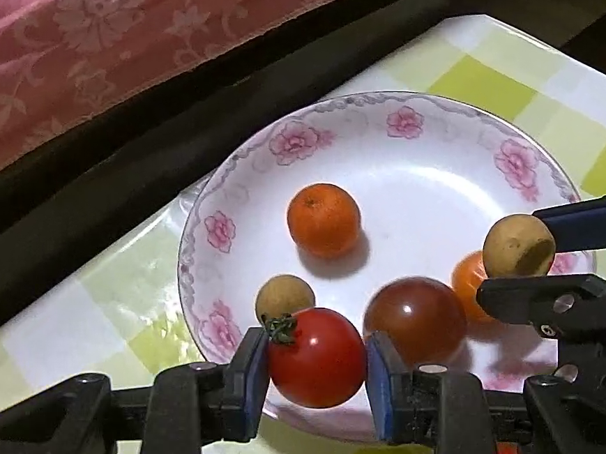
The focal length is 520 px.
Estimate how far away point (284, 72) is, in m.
0.294
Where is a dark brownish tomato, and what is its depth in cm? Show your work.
Pixel: (420, 311)
Edges: (379, 291), (457, 347)
Size in the image = √((457 - 379)² + (347 - 291)²) = 96 px
Real size ≈ 3.7 cm
Depth = focal length · real size / size in the image = 520 · 3.7 / 96 = 20.0 cm
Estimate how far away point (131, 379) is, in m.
0.225
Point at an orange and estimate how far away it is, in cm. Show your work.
Pixel: (323, 217)
Edges: (323, 183), (323, 258)
Size in the image = 258 - 183 = 75 px
Real size ≈ 3.4 cm
Depth = focal length · real size / size in the image = 520 · 3.4 / 75 = 23.6 cm
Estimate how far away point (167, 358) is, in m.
0.230
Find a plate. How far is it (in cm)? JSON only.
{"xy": [432, 169], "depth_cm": 26.8}
